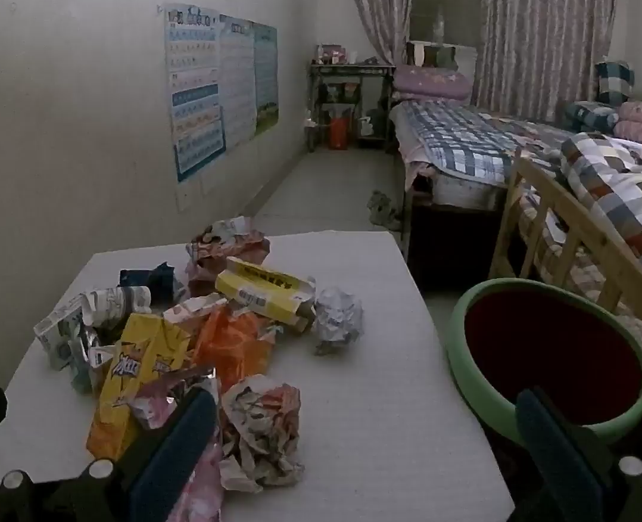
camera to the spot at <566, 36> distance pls 89.3 inches.
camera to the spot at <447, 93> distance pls 96.2 inches.
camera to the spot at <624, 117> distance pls 57.8 inches.
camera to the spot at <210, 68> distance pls 47.1 inches.
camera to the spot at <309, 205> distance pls 75.9 inches.
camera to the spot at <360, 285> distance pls 19.0 inches.
